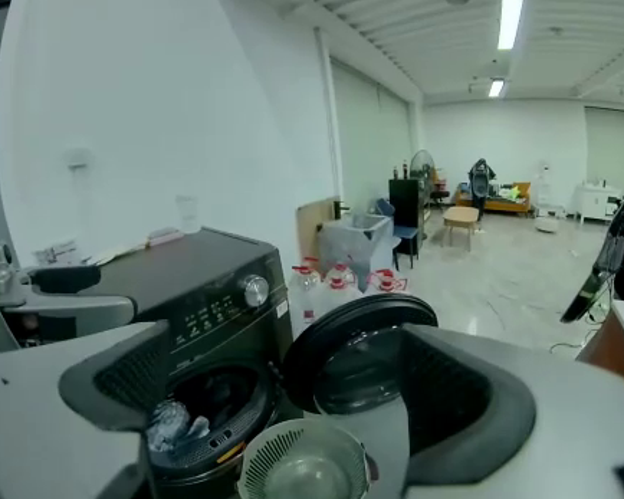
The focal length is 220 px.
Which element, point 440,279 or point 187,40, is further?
point 440,279

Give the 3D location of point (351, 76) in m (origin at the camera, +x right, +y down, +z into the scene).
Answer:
(0.598, -2.242, 2.356)

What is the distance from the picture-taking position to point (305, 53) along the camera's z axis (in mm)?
1490

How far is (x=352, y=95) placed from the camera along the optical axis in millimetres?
2414

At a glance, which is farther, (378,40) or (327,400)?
(378,40)

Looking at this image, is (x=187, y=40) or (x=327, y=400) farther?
(x=187, y=40)

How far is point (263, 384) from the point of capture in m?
0.577

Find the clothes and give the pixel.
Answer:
(180, 420)

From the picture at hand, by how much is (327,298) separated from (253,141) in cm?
108.0

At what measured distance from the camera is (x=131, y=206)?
0.811 meters

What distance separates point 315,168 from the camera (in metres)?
1.836

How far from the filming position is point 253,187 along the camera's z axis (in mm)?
1361

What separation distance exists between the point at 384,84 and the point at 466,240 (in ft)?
9.736

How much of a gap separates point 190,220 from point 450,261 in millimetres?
3081

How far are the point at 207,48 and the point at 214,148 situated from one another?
65.0 centimetres

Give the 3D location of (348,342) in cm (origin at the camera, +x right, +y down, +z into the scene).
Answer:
(9.0, 22.2, 50.7)

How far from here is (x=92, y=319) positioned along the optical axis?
0.115 metres

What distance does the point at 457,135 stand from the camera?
428.8 cm
